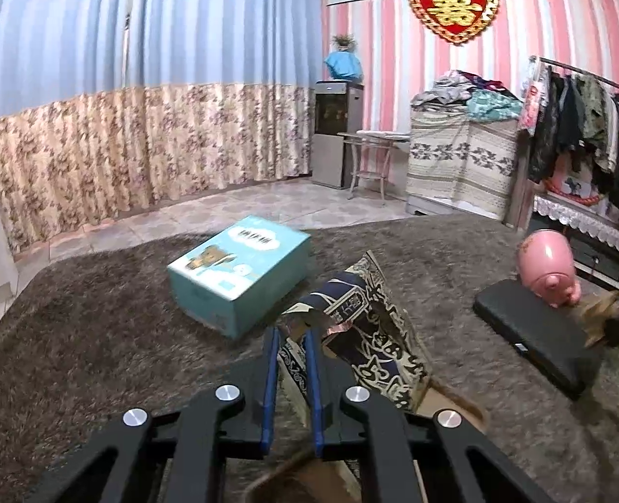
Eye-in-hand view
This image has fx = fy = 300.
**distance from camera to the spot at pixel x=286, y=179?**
291.4 cm, roughly.

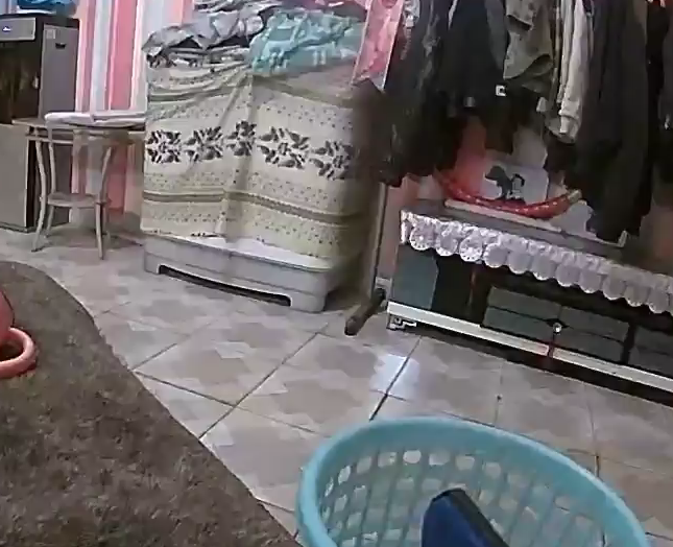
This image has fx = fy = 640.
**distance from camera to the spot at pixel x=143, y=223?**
231.3 cm, roughly.

